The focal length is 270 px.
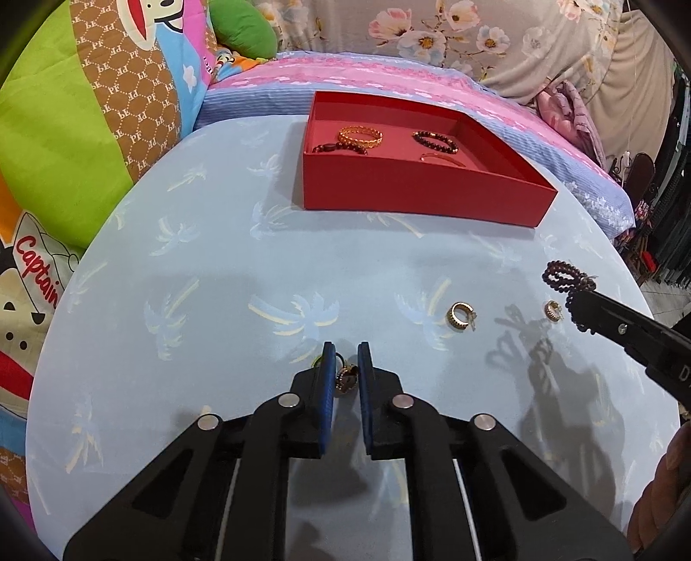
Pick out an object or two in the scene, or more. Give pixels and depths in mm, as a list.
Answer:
- round table (216,268): 158 mm

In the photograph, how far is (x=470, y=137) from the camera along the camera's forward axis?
12.89 inches

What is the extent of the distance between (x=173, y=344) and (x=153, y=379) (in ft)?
0.079

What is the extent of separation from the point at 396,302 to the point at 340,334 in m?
0.040

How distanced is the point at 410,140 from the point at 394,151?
55 millimetres

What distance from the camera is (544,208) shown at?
20.3cm

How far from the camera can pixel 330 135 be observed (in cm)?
30.4

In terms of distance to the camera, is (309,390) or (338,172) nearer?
(309,390)

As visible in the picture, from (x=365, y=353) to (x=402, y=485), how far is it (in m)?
0.067

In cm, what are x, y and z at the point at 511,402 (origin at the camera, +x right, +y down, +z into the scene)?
(9.4, 7.0, 11.9)

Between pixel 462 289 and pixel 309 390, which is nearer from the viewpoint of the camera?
pixel 309 390

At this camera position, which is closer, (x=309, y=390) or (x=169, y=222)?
(x=309, y=390)

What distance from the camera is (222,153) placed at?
0.262 metres

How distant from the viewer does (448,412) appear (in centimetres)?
11.6

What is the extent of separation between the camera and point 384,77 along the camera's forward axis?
55.0 centimetres

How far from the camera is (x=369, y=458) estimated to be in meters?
0.100

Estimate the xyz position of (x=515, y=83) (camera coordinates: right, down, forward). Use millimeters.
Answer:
(795, -920, 789)

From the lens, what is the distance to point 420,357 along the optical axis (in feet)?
0.442
